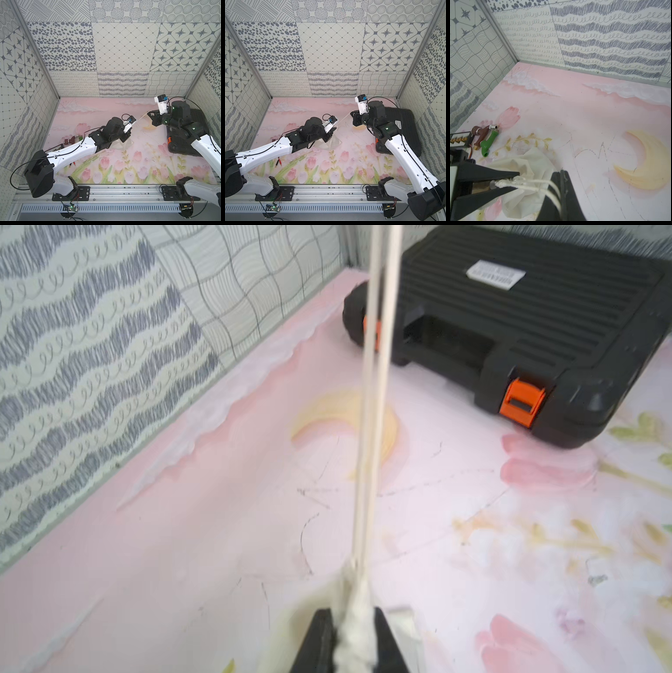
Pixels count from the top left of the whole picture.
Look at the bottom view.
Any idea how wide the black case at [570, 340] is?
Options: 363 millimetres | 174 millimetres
363 millimetres
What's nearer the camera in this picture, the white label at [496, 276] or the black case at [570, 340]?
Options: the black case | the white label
the black case
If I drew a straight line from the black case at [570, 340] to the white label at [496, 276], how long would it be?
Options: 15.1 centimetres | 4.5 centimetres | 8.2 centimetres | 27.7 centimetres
15.1 centimetres
